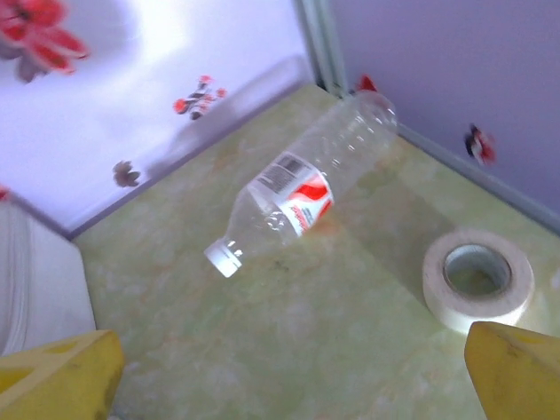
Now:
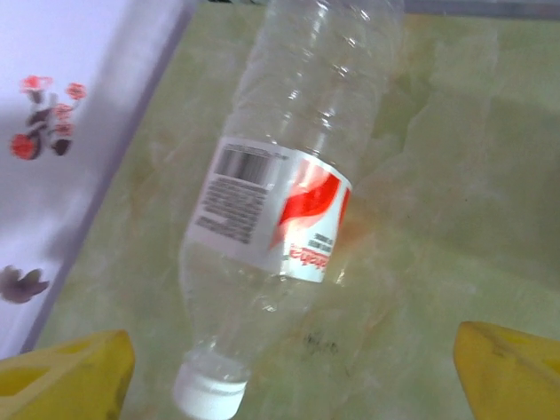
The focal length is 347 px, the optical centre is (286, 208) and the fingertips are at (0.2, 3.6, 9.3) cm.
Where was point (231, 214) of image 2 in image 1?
[275, 180]
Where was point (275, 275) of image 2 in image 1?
[281, 213]
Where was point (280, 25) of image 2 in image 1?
[336, 118]
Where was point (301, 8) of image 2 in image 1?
[348, 116]
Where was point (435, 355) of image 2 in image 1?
[330, 288]
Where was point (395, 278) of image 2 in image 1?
[332, 250]
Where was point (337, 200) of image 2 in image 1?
[323, 200]
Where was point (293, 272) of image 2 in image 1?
[289, 217]
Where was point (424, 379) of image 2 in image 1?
[320, 296]
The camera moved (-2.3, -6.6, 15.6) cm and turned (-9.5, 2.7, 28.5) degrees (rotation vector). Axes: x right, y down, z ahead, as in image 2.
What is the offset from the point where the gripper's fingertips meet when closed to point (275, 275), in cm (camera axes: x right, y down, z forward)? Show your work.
Same point in image 1: (281, 213)
Lens distortion: small
Without the rotation = (281, 213) rotated by (9.5, -2.7, -28.5) degrees = (254, 163)
Disparity in y = 163 − 275 = -112 px
Pixels from centre = 163 − 208 = -45 px
Depth = (focal length × move down − pixels from centre × move ahead) ÷ disparity = (347 × (-6.6) − (-45) × 15.6) ÷ (-112) = (-2290.2 − (-702)) ÷ (-112) = -1588.2 ÷ (-112) = 14.2 cm
Right of the camera = (x − centre x) × depth ÷ focal length = (275 − 286) × 14.2 ÷ 347 = -0.5 cm
Down from the camera = (y − centre y) × depth ÷ focal length = (275 − 208) × 14.2 ÷ 347 = 2.7 cm
Offset = (right, down, depth) − fingertips = (-0.5, 2.7, 14.2) − (0.2, 3.6, 9.3) = (-0.7, -0.9, 4.9) cm
Is that point where the fingertips would close? no
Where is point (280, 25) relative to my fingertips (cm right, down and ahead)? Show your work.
Same point in image 1: (336, 118)
Lens distortion: small, but there's too little parallax to triangulate reliably
Depth by eye ≈ 15.2 cm
Right of the camera = (x − centre x) × depth ÷ focal length = (280 − 286) × 15.2 ÷ 347 = -0.3 cm
Down from the camera = (y − centre y) × depth ÷ focal length = (25 − 208) × 15.2 ÷ 347 = -8.0 cm
Offset = (right, down, depth) − fingertips = (-0.3, -8.0, 15.2) − (0.2, 3.6, 9.3) = (-0.5, -11.6, 5.9) cm
Is that point where the fingertips would close? no
